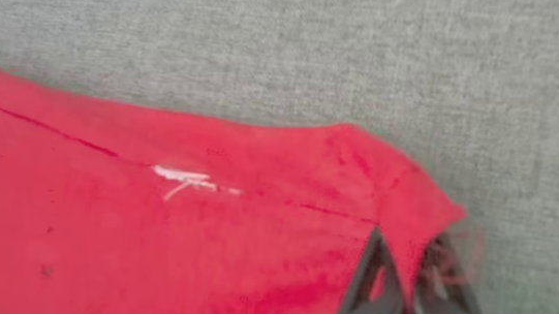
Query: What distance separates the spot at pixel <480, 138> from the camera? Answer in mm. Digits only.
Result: 116
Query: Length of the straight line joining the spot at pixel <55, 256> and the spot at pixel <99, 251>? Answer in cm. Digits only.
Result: 1.7
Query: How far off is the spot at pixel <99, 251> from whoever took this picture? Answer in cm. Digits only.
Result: 16.1
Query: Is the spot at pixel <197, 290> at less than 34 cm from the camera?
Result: Yep
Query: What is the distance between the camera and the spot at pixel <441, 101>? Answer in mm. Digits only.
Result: 123
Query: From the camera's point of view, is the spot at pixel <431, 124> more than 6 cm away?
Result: Yep
